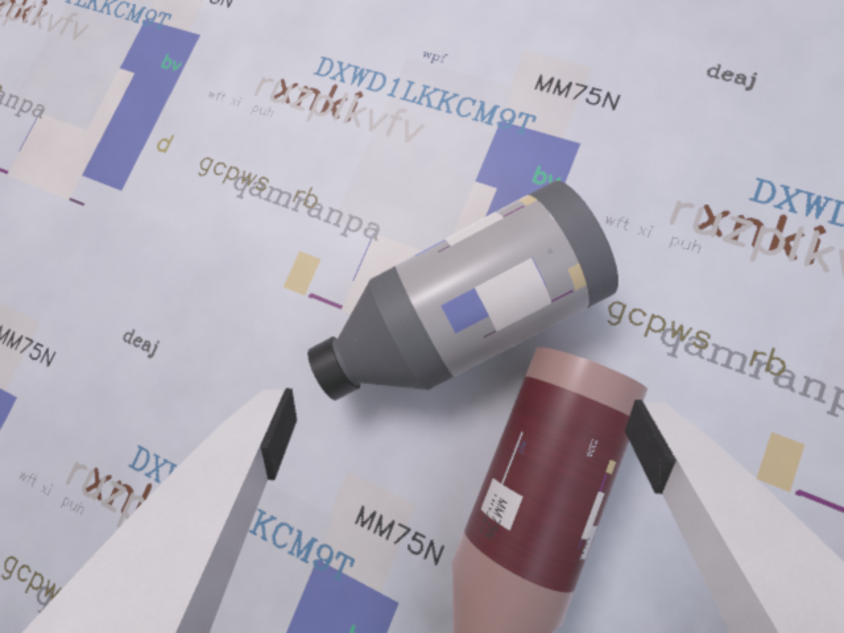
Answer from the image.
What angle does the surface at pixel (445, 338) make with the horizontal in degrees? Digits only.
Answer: 33
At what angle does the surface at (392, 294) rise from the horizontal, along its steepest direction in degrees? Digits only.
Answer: 22
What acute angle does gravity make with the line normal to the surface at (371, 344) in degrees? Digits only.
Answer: 34
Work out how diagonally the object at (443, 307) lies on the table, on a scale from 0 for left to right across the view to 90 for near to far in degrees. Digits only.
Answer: 27
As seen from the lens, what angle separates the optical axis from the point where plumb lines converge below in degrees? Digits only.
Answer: 13
